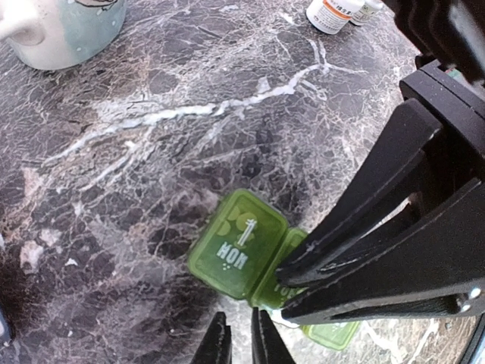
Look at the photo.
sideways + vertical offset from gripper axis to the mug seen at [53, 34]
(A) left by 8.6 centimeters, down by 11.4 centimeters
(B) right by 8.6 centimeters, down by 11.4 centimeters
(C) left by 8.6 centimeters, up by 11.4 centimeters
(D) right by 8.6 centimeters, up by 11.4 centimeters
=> (C)
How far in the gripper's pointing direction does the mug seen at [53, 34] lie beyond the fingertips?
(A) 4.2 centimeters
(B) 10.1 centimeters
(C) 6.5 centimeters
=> (A)
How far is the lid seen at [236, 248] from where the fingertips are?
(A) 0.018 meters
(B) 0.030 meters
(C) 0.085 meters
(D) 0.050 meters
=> (B)
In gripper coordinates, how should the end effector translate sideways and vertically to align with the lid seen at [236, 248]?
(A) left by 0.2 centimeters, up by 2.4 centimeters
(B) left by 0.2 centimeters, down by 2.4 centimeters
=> (A)
